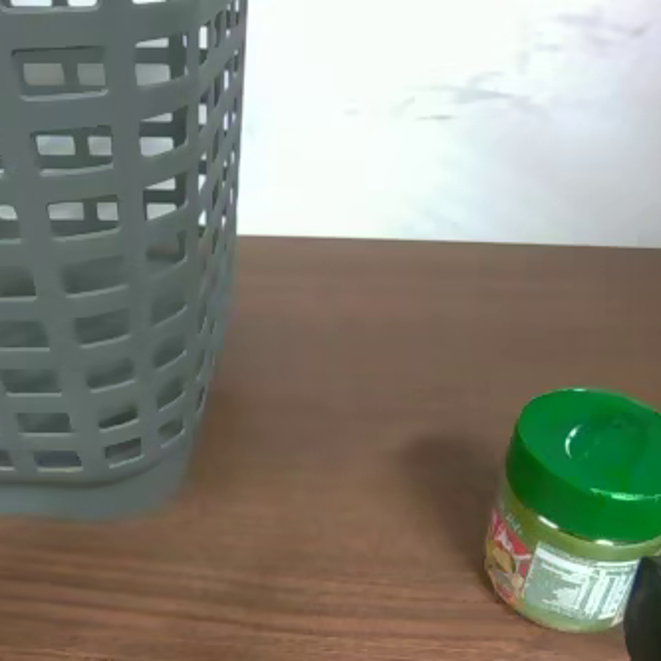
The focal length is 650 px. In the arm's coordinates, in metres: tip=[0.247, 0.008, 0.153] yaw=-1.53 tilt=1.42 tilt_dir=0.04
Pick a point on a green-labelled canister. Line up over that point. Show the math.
Green-labelled canister: at (602, 457)
Spot straight below the gripper: below the picture
Gap right in the picture ≈ 0.111 m
Gap up in the picture ≈ 0.118 m
Picture right, in the arm's axes = (cos(yaw), sin(yaw)) = (cos(-1.53), sin(-1.53)) = (0.041, -0.999)
Picture up, in the arm's axes = (-sin(yaw), cos(yaw)) = (0.999, 0.041)
Move = gap right × picture right + gap up × picture up = 0.111 × (0.041, -0.999) + 0.118 × (0.999, 0.041) = (0.122, -0.106) m
Target = tip + move = (0.247, 0.008) + (0.122, -0.106) = (0.369, -0.098) m
Length of the move = √(0.122² + (-0.106)²) = 0.162 m
Lined up before the move (within 0.02 m)? 0.162 ≥ 0.02, so no
